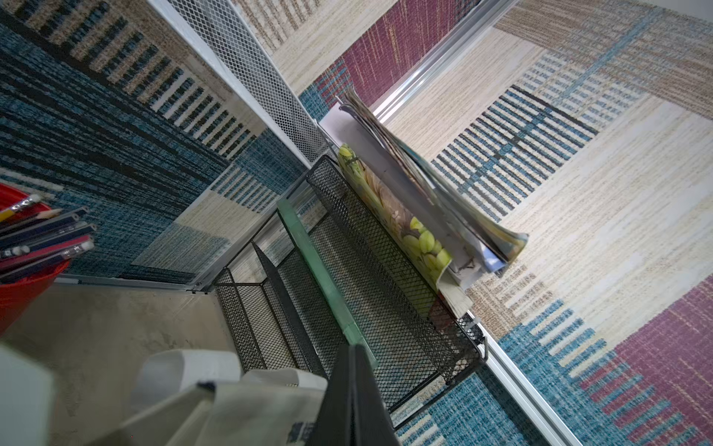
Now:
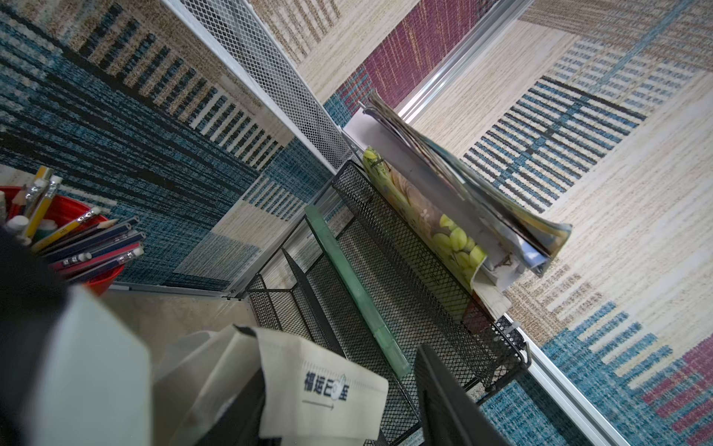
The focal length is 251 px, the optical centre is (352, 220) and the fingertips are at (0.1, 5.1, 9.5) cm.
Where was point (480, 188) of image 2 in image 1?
[449, 194]
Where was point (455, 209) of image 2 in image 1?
[425, 212]
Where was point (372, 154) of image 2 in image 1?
[347, 151]
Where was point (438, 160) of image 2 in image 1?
[410, 164]
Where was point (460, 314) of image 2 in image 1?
[426, 312]
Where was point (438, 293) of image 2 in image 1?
[407, 291]
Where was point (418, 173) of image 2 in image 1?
[392, 174]
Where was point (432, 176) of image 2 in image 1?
[404, 179]
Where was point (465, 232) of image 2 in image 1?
[433, 235]
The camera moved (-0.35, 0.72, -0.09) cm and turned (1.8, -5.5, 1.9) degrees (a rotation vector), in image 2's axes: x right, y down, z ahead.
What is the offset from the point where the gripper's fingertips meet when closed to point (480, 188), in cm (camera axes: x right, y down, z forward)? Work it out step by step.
In image 1: (449, 194)
Lens distortion: small
Corrected for the turn = (449, 194) rotated by (-1.8, 5.5, -1.9) degrees = (477, 197)
Parallax in y = 197 − 188 = 9 px, too small to triangulate
Estimated depth ≈ 19.5 cm
Right of the camera = (x − centre x) × depth / focal length = (480 − 352) × 19.5 / 251 = 9.9 cm
Down from the camera = (y − centre y) × depth / focal length = (188 − 220) × 19.5 / 251 = -2.5 cm
Offset = (right, down, depth) − fingertips = (9.9, -2.5, 19.5) − (0.1, 5.1, 9.5) = (9.8, -7.6, 10.0) cm
Between the fingers? no
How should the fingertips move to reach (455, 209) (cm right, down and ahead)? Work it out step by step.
In image 1: (425, 212)
Lens distortion: small
Corrected for the turn = (425, 212) rotated by (-1.8, 5.5, -1.9) degrees = (452, 217)
Parallax in y = 217 − 209 = 8 px, too small to triangulate
Estimated depth ≈ 22.5 cm
Right of the camera = (x − centre x) × depth / focal length = (455 − 352) × 22.5 / 251 = 9.2 cm
Down from the camera = (y − centre y) × depth / focal length = (209 − 220) × 22.5 / 251 = -1.0 cm
Offset = (right, down, depth) − fingertips = (9.2, -1.0, 22.5) − (0.1, 5.1, 9.5) = (9.1, -6.1, 13.0) cm
Between the fingers? no
